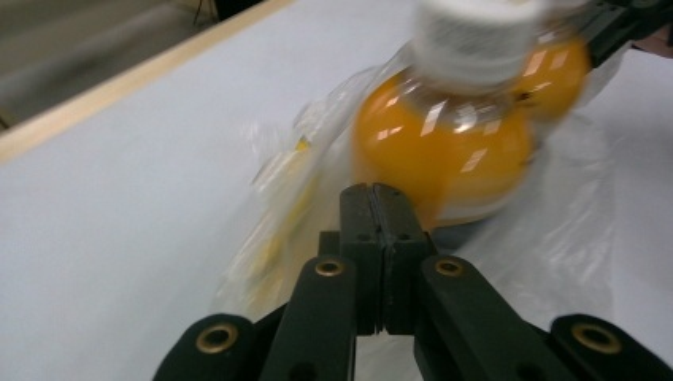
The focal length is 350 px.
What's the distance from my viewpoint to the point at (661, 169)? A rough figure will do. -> 28 centimeters
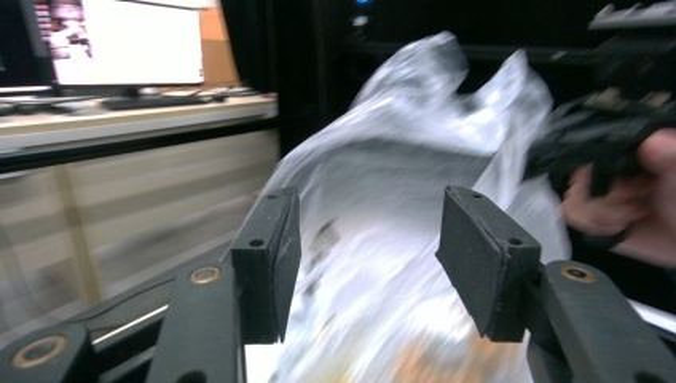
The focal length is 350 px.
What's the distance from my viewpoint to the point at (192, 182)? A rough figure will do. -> 160 centimeters
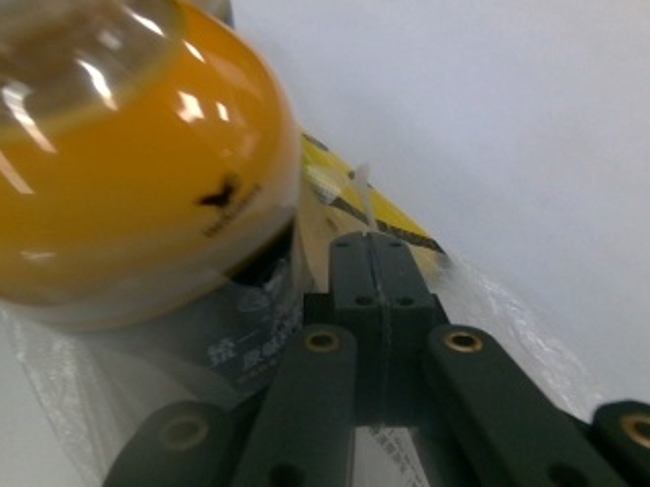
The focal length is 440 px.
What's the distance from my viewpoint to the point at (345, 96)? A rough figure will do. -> 26 centimeters
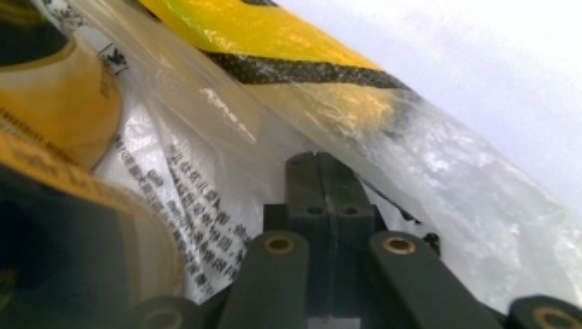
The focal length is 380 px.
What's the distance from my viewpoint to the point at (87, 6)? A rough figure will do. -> 12 centimeters
